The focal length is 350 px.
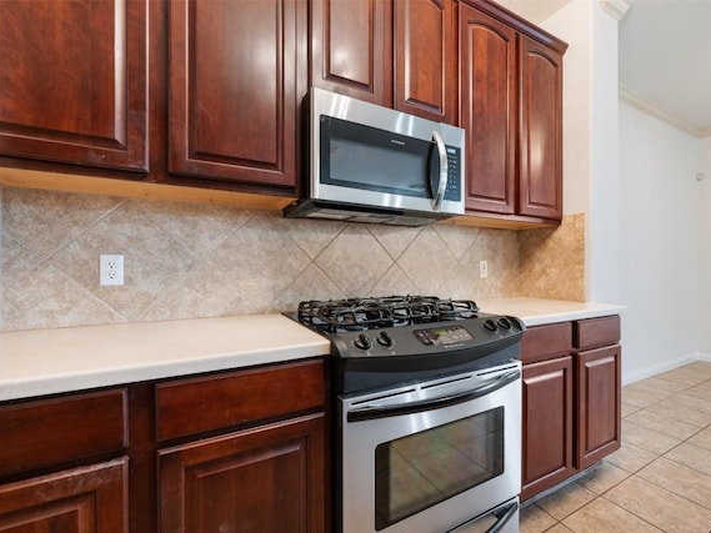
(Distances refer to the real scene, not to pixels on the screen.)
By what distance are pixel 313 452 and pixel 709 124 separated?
5470mm

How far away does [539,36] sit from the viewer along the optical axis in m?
2.04

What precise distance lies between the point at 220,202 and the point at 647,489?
2.58 metres

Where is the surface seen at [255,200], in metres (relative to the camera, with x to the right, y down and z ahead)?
(-0.41, -0.27, 1.45)

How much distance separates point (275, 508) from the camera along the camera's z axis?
39.7 inches

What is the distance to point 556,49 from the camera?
7.02ft

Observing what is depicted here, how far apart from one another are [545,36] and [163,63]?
6.94 ft

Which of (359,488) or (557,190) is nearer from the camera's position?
(359,488)

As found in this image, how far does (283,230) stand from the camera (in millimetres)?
1641

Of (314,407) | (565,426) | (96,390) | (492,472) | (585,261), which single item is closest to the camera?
(96,390)

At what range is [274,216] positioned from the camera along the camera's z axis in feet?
5.33

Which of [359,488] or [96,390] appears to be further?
[359,488]

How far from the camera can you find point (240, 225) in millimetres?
1558

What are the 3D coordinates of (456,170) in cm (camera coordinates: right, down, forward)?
(49, -46, 165)

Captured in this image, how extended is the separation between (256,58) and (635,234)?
374cm

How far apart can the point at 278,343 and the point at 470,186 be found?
1.29 metres

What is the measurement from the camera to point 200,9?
1173 mm

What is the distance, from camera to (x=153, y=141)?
1.14m

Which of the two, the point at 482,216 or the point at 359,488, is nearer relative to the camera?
the point at 359,488

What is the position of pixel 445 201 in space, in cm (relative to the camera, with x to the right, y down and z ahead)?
(42, -30, 162)

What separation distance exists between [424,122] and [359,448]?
1324 mm

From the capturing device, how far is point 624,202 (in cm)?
322

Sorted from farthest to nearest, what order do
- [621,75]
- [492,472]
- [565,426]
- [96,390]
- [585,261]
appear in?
[621,75] → [585,261] → [565,426] → [492,472] → [96,390]
